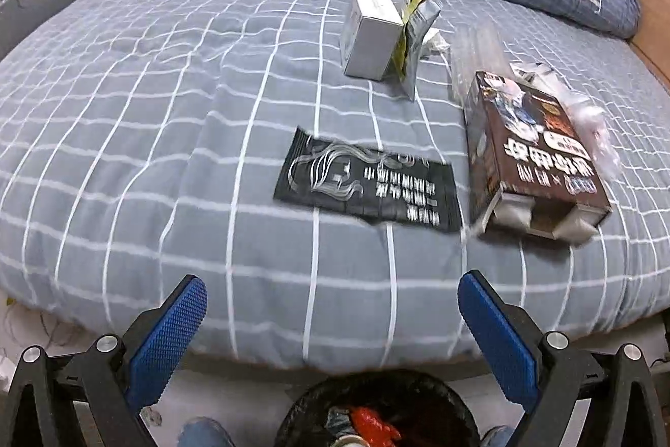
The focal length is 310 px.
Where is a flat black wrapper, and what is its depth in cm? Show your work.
Location: (366, 182)
Edges: (283, 163), (458, 203)
Span in the image = √((458 − 283)² + (203 − 163)²) = 180 px
True span ≈ 12.0 cm
Depth = focal length × true span ÷ span in the image = 310 × 12.0 ÷ 180 = 20.7 cm
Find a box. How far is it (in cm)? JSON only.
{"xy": [531, 159], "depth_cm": 17.0}
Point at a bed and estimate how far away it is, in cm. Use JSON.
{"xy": [130, 124], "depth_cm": 22.6}
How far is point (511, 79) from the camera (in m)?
0.245
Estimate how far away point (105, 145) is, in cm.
21.0
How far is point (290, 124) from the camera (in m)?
0.230
